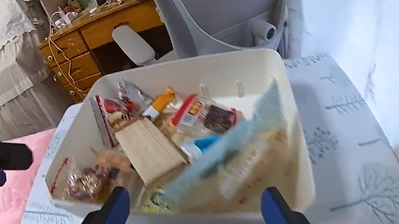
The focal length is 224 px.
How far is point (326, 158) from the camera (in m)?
0.263
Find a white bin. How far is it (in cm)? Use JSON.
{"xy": [300, 171], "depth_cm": 19.4}
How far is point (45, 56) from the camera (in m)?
1.095
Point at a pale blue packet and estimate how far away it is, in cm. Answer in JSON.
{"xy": [223, 149], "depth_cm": 17.6}
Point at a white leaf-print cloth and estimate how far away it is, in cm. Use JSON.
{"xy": [359, 153], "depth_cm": 25.1}
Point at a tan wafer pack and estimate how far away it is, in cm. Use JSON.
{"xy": [150, 149], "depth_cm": 27.1}
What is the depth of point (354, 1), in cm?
25.5
